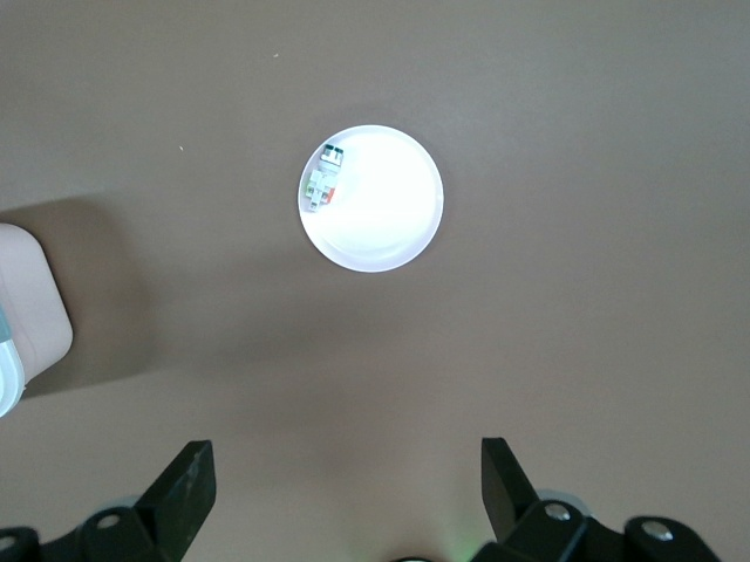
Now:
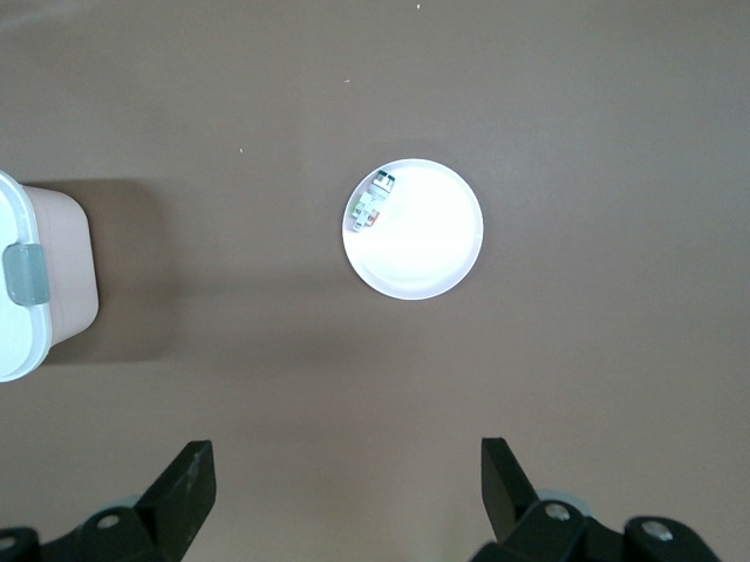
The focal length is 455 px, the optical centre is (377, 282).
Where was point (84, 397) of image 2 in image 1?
[79, 421]
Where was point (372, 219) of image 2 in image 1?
[326, 196]
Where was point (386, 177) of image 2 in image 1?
[333, 150]
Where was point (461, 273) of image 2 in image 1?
[427, 236]
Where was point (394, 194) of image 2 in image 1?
[345, 167]
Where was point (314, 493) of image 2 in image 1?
[322, 475]
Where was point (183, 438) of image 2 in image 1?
[182, 441]
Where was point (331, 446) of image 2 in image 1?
[329, 428]
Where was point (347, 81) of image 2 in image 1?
[275, 55]
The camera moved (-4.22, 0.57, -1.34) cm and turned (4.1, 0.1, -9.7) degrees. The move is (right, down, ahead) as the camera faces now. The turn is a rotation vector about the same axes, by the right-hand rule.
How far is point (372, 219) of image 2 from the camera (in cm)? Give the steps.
Match in image 1: (326, 196)
Lens distortion: small
Without the rotation = (326, 196) rotated by (-4.1, -0.1, 9.7) degrees = (338, 222)
Parallax in x = 338 − 372 = -34 px
Pixels from centre = 338 − 377 = -39 px
Depth = (focal length × move right − pixels from centre × move ahead) ÷ parallax = (455 × (-4.22) − (-39) × (-1.34)) ÷ (-34) = (-1920.1 − 52.26) ÷ (-34) = -1972.36 ÷ (-34) = 58.0 cm
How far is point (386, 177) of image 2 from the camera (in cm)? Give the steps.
Match in image 1: (333, 150)
Lens distortion: small
Without the rotation = (333, 150) rotated by (-4.1, -0.1, 9.7) degrees = (353, 179)
Parallax in x = 353 − 386 = -33 px
Pixels from centre = 353 − 377 = -24 px
Depth = (focal length × move right − pixels from centre × move ahead) ÷ parallax = (455 × (-4.22) − (-24) × (-1.34)) ÷ (-33) = (-1920.1 − 32.16) ÷ (-33) = -1952.26 ÷ (-33) = 59.2 cm
